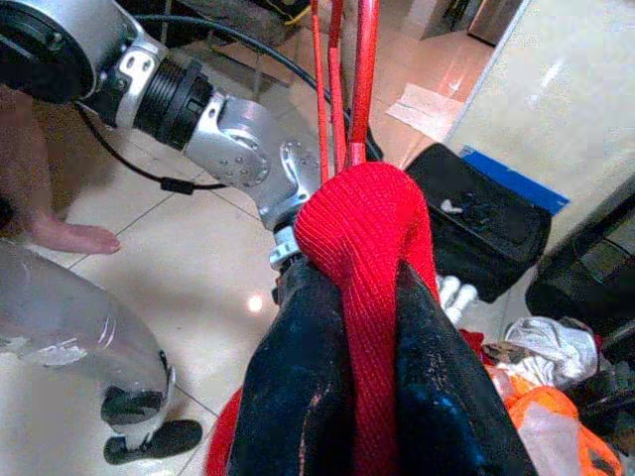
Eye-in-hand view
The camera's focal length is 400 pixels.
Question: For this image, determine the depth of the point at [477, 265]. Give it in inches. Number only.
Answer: 44.0

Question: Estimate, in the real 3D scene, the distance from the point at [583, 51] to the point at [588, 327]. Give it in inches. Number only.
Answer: 29.2

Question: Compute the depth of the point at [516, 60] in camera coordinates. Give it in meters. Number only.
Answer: 1.126

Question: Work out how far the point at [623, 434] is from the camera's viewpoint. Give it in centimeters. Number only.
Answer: 85.9

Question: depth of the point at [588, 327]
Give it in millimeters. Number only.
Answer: 1073

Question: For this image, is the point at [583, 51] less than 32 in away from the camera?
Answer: no

